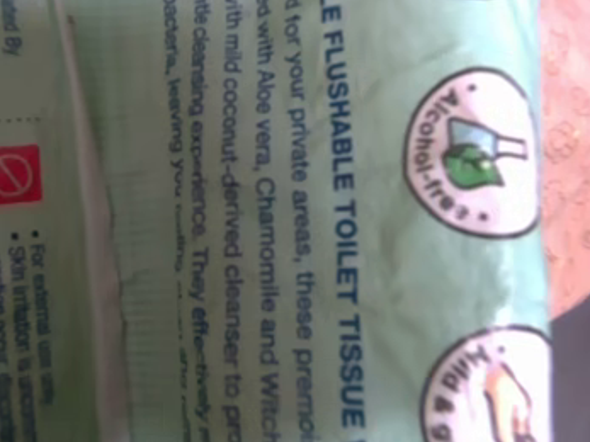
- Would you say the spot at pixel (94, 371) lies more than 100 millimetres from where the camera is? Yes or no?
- No.
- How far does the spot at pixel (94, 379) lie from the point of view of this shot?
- 63 millimetres.
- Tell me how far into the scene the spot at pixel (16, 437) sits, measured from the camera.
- 58 millimetres.
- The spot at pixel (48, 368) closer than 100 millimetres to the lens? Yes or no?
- Yes.
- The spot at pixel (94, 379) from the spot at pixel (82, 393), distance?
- 2 millimetres.
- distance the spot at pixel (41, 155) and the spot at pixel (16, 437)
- 32 millimetres.
